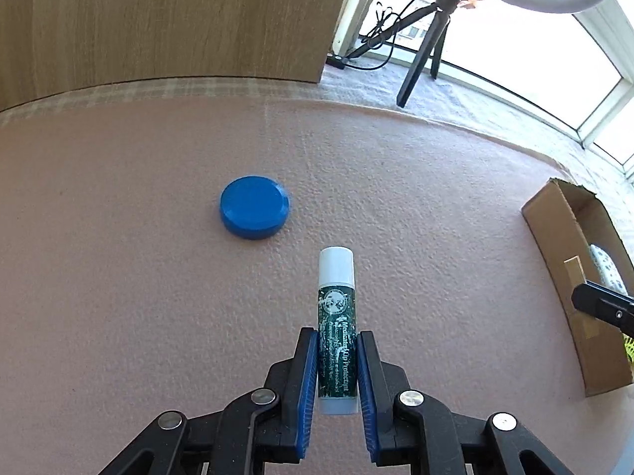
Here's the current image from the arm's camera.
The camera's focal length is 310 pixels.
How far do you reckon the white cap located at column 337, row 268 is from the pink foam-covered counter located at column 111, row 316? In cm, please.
About 14.2 centimetres apart.
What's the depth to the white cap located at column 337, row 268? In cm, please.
Looks like 13.0 centimetres.
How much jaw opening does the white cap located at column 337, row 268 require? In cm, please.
I'd put it at 1.5 centimetres.
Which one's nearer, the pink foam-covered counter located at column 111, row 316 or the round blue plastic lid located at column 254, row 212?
the pink foam-covered counter
